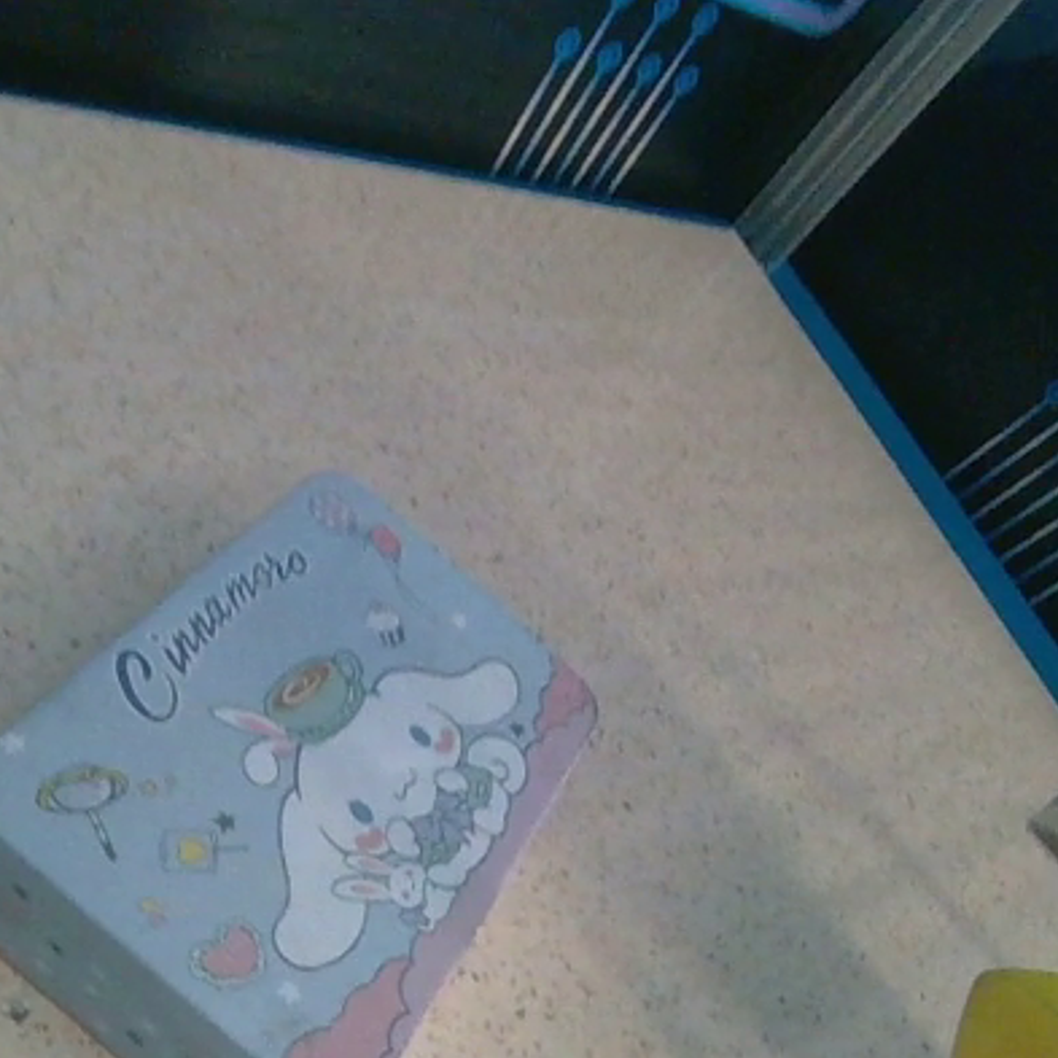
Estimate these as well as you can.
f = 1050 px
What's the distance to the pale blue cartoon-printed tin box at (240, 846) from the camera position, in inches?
The pale blue cartoon-printed tin box at (240, 846) sits about 10.7 inches away.
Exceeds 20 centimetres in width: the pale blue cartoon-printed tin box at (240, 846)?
No
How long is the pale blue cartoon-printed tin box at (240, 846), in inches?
I make the pale blue cartoon-printed tin box at (240, 846) about 7.2 inches.
